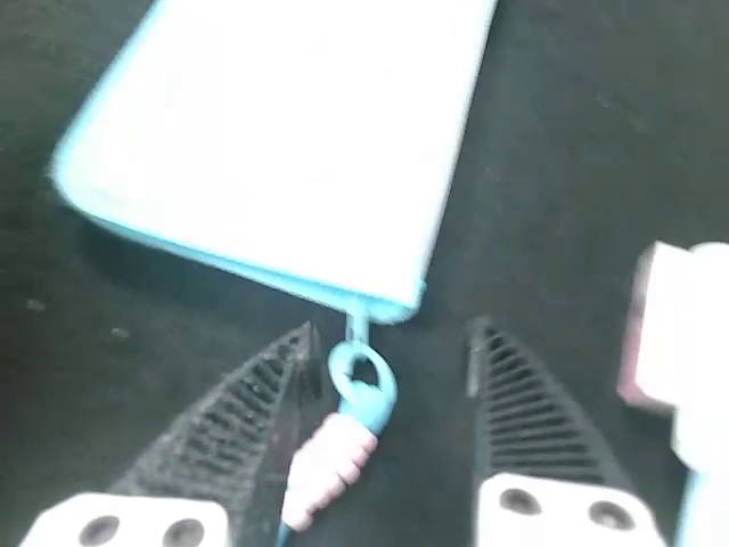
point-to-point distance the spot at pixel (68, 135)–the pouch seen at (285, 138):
76 mm
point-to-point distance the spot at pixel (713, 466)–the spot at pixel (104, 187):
226 mm
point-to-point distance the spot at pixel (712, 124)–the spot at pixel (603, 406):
150 mm
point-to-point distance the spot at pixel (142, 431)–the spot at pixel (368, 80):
156 mm
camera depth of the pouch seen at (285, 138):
198 mm
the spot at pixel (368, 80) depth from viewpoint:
214 mm
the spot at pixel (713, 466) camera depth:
171 mm
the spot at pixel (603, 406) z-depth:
179 mm
